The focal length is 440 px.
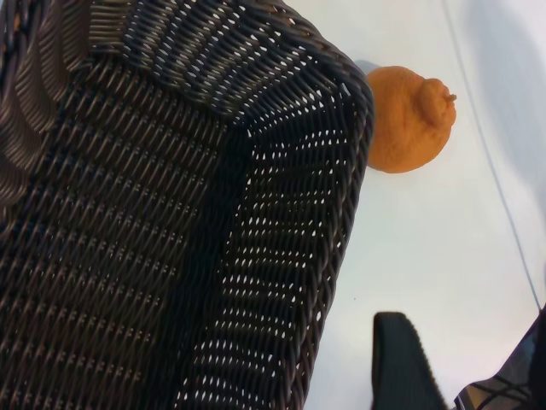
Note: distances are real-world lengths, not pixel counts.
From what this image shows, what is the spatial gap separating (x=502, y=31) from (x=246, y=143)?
38.7cm

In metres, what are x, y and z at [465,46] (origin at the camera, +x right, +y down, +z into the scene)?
(0.209, -0.164, 0.497)

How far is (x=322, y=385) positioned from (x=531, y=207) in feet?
1.24

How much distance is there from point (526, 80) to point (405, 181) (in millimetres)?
269

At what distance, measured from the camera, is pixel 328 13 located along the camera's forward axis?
1.269 feet

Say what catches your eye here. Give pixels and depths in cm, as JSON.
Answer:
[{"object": "orange", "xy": [409, 120], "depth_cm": 36.5}]

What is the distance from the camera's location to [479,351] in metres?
0.50

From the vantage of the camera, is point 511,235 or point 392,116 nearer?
point 392,116

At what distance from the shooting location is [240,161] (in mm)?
349

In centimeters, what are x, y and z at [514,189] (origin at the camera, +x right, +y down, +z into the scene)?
(29.1, -0.6, 54.9)

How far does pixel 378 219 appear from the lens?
41.5cm

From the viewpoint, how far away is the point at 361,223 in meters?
0.40

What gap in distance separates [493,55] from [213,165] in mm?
382

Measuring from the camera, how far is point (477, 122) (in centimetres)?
50.8

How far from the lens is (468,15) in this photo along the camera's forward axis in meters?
0.50

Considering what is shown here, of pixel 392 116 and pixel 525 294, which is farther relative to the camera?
pixel 525 294

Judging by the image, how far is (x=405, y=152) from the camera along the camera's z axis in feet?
1.24
